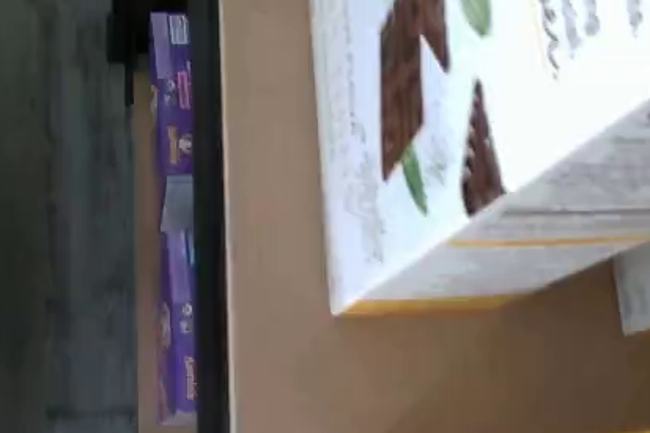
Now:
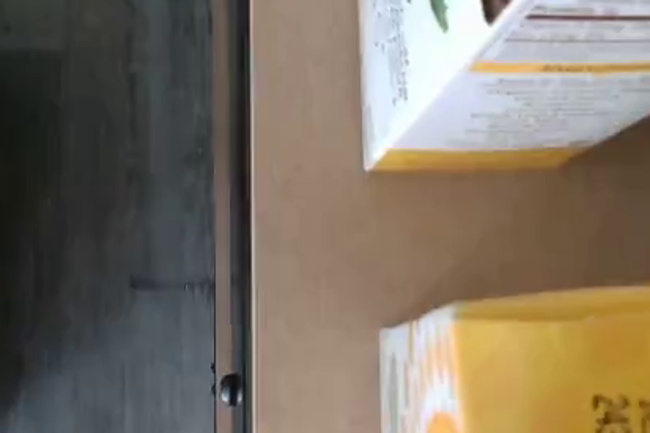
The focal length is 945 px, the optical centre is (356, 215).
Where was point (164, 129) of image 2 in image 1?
[84, 257]
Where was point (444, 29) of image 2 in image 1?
[424, 212]
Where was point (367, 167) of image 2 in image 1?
[334, 312]
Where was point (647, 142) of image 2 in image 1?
[573, 284]
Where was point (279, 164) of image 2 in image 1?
[257, 313]
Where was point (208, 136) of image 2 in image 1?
[129, 263]
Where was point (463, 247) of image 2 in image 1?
[422, 383]
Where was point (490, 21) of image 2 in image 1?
[470, 214]
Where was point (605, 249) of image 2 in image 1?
[543, 380]
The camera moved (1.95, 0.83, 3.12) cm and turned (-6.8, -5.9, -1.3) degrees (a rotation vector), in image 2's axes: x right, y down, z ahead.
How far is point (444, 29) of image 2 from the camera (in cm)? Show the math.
Match in image 1: (424, 212)
Lens distortion: small
With the camera's turn undone = (424, 212) rotated by (6.8, 5.9, 1.3) degrees = (525, 101)
Parallax in x = 525 - 444 = 81 px
Pixels from centre = 525 - 356 = 169 px
Depth = (focal length * move right - pixels from centre * move ahead) / parallax = (945 * 1.95 - 169 * 3.12) / 81 = (1842.75 - 527.28) / 81 = 1315.47 / 81 = 16.2 cm
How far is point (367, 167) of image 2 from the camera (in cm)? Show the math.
Match in image 1: (334, 312)
Lens distortion: small
With the camera's turn undone = (334, 312) rotated by (6.8, 5.9, 1.3) degrees = (431, 200)
Parallax in x = 431 - 367 = 64 px
Pixels from centre = 431 - 356 = 75 px
Depth = (focal length * move right - pixels from centre * move ahead) / parallax = (945 * 1.95 - 75 * 3.12) / 64 = (1842.75 - 234) / 64 = 1608.75 / 64 = 25.1 cm
